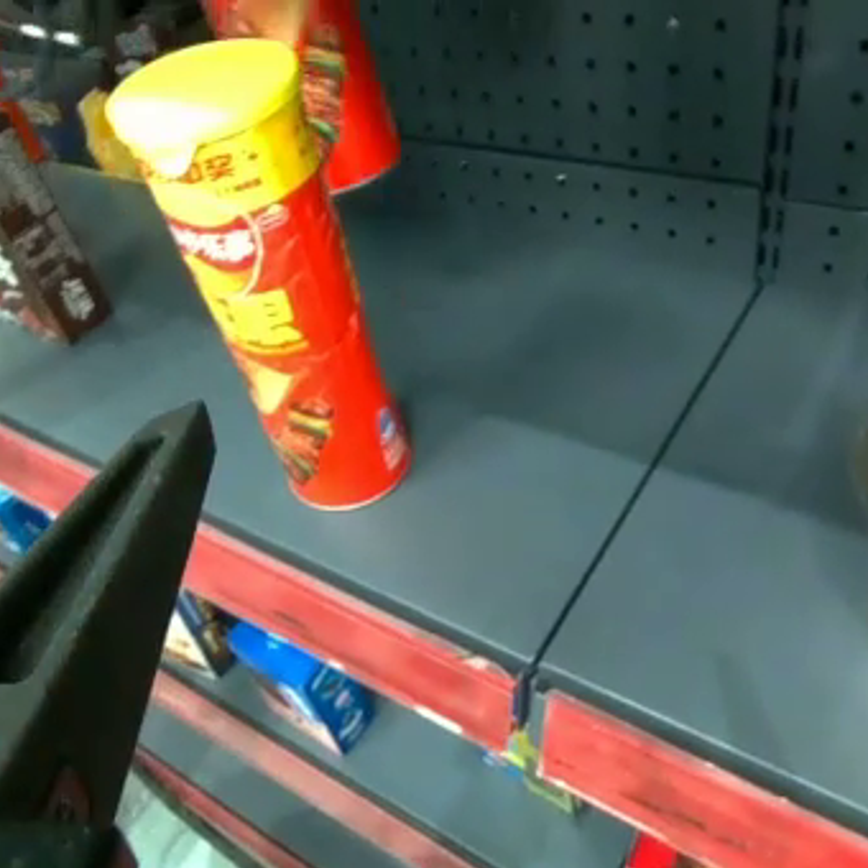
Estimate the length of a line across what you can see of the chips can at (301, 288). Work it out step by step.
Physical size ≈ 20.9 cm
Endpoints: (184, 52), (397, 479)
Apparent size = √((397 - 184)² + (479 - 52)²) = 477 px
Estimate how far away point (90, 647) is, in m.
0.083
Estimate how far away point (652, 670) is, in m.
0.342
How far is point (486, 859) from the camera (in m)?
0.701
